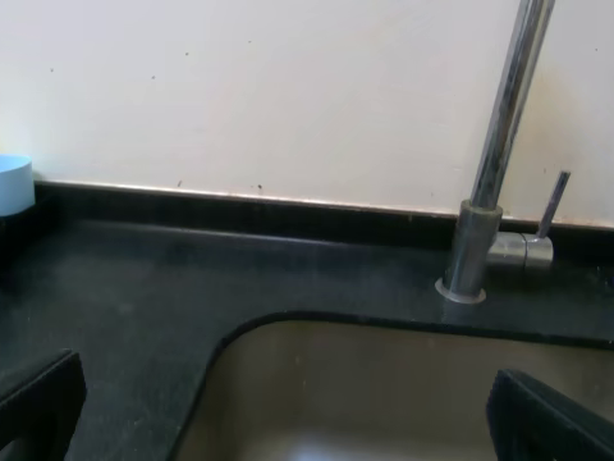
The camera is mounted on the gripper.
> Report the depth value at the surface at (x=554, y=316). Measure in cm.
From the viewpoint of this photo, the surface at (x=554, y=316) is 39.4 cm away.
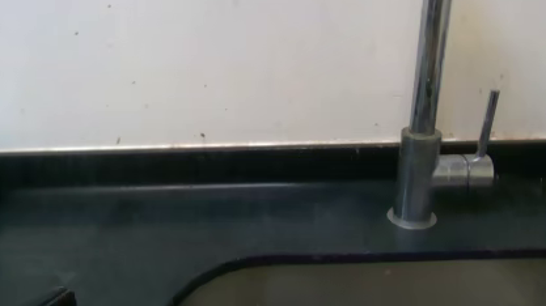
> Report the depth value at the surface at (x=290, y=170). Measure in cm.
From the viewpoint of this photo, the surface at (x=290, y=170) is 49.2 cm away.
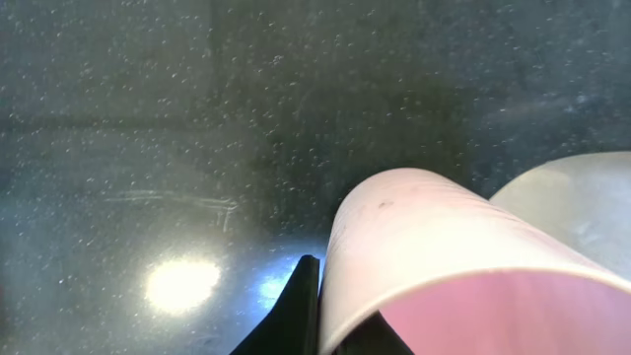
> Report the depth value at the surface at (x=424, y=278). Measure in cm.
From the viewpoint of this photo, the surface at (x=424, y=278) is 6.2 cm away.
